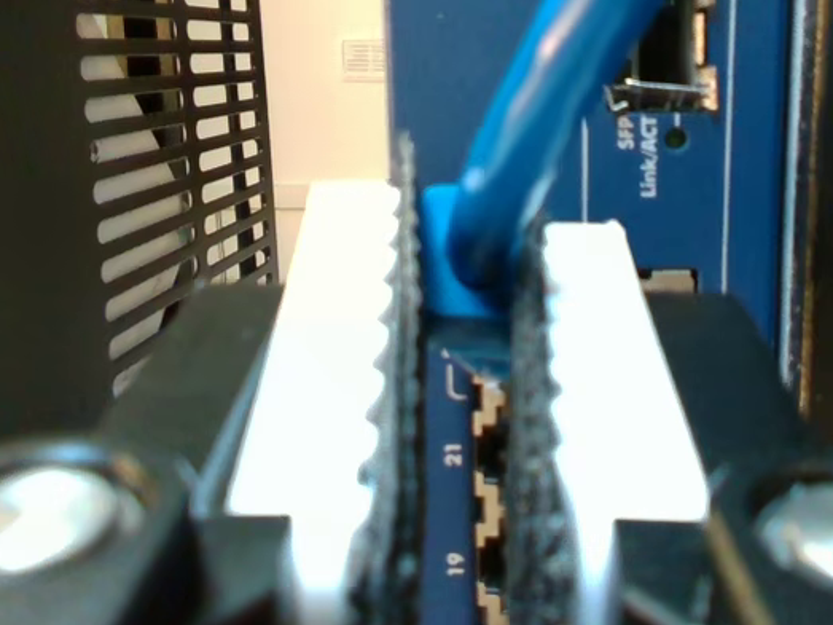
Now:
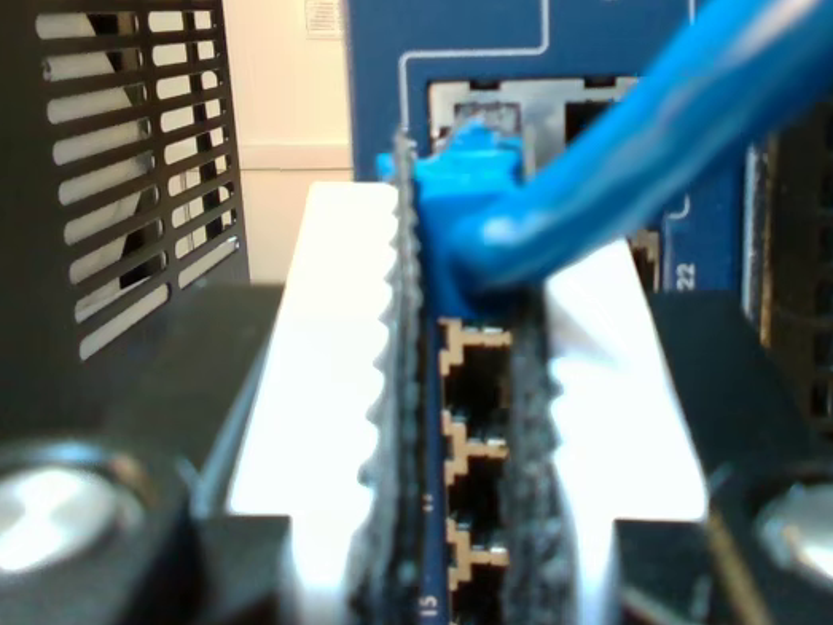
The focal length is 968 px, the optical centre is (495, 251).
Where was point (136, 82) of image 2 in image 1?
[179, 124]
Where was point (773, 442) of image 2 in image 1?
on the gripper
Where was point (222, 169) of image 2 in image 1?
[257, 208]
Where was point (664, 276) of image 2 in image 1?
hidden
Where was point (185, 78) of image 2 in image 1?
[227, 118]
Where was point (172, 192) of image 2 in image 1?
[208, 230]
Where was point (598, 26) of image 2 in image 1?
[633, 220]
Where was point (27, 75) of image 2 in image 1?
[76, 124]
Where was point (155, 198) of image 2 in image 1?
[190, 237]
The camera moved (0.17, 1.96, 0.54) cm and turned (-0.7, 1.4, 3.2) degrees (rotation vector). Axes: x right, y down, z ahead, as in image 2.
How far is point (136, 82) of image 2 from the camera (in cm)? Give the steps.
In image 1: (179, 124)
Lens distortion: small
Corrected for the turn = (179, 124) rotated by (0.7, -1.4, -3.2) degrees = (145, 130)
Disparity in y = 130 - 82 = 48 px
Pixels from centre = 130 - 251 = -121 px
Depth = (focal length * move down - pixels from centre * move ahead) / disparity = (968 * 1.96 - (-121) * 0.54) / 48 = (1897.28 - (-65.34)) / 48 = 1962.62 / 48 = 40.9 cm
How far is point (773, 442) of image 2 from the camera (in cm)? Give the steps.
In image 1: it moves with the camera, so can't triangulate
Depth ~ 7.5 cm
